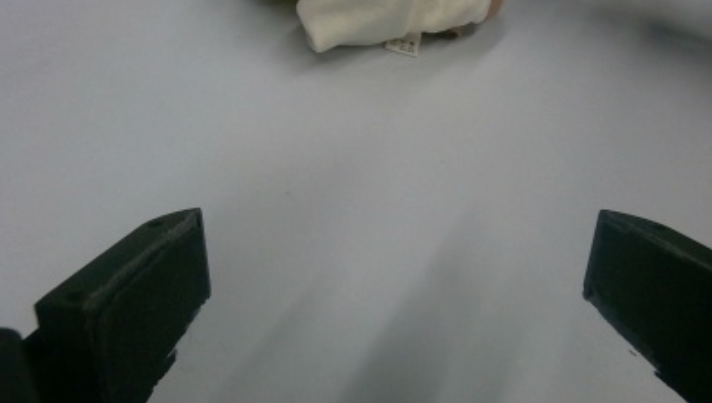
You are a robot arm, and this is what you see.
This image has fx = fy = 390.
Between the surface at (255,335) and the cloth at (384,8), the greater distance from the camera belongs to the cloth at (384,8).
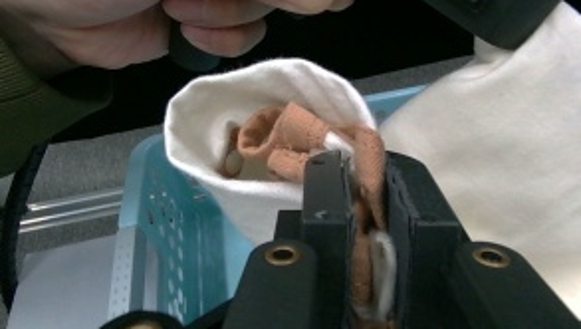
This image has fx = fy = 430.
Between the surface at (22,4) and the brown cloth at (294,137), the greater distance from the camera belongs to the surface at (22,4).
